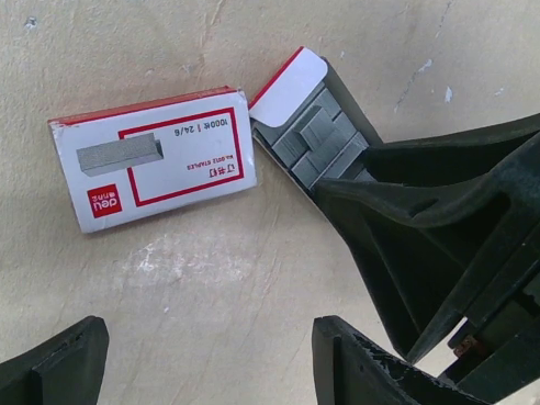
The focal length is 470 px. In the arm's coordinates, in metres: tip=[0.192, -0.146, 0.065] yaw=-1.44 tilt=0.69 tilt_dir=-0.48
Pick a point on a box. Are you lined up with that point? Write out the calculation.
Box: at (156, 155)
Going straight down, the gripper lands at: (163, 273)
Gap right in the image ≈ -0.006 m
Gap up in the image ≈ 0.050 m
Image right, in the arm's axes = (cos(yaw), sin(yaw)) = (cos(-1.44), sin(-1.44)) = (0.130, -0.991)
Image up, in the arm's axes = (-sin(yaw), cos(yaw)) = (0.991, 0.130)
Move = gap right · image right + gap up · image up = -0.006 · (0.130, -0.991) + 0.050 · (0.991, 0.130) = (0.049, 0.012) m
New position = tip + move = (0.192, -0.146) + (0.049, 0.012) = (0.241, -0.134) m
Length of the move = √(0.049² + 0.012²) = 0.050 m
Lined up (within 0.02 m)? 0.050 ≥ 0.02, so no
